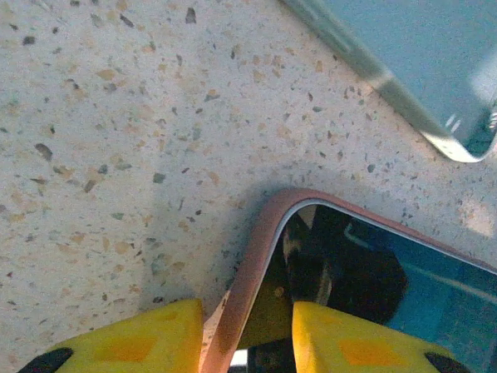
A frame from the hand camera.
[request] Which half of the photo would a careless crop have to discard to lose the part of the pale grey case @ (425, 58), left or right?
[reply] right
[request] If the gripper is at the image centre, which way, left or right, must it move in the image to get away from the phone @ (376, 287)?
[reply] left
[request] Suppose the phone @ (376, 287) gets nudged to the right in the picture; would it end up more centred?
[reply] no
